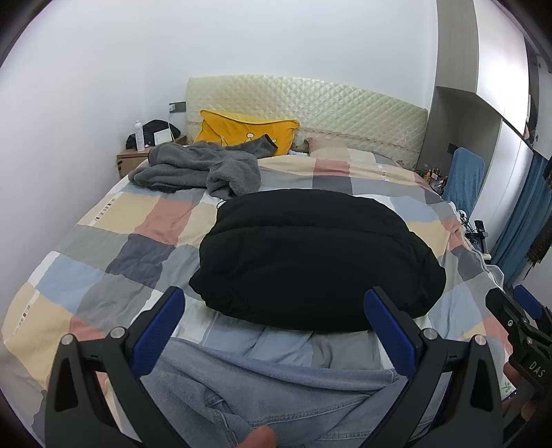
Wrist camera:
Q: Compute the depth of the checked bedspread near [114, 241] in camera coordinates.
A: around 51.4 cm
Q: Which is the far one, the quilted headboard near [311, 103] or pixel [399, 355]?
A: the quilted headboard near [311, 103]
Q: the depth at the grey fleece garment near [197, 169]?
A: around 82.4 cm
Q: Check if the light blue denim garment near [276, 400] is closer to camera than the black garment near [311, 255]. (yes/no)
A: yes
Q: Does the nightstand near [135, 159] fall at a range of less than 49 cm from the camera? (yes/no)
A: no
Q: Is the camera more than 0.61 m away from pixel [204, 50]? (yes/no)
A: yes
